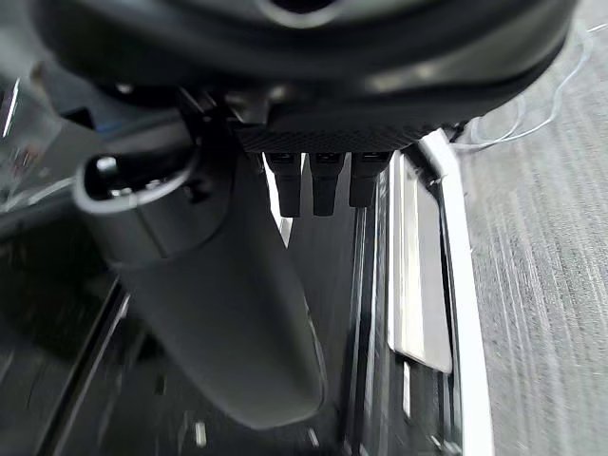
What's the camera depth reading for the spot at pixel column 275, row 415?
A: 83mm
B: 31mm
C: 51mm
A: 83mm

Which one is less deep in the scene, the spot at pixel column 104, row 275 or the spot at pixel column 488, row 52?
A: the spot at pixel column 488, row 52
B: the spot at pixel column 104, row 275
A: the spot at pixel column 488, row 52

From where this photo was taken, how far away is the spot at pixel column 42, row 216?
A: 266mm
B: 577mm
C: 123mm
C: 123mm

